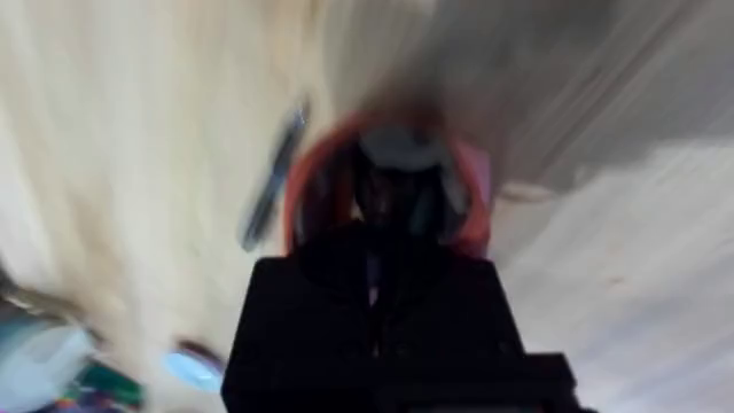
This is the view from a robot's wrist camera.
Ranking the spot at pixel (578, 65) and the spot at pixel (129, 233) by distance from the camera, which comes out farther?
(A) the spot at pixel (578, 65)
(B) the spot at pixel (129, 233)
B
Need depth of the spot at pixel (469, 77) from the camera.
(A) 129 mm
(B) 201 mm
B
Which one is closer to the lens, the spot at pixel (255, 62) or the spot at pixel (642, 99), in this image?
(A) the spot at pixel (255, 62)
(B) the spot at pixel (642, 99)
B
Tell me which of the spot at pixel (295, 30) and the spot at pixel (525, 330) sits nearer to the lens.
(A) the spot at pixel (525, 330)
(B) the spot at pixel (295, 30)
B
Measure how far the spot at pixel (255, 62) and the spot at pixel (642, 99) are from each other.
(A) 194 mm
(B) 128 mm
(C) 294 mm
A
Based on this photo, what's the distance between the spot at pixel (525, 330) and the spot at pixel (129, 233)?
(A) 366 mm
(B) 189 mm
A
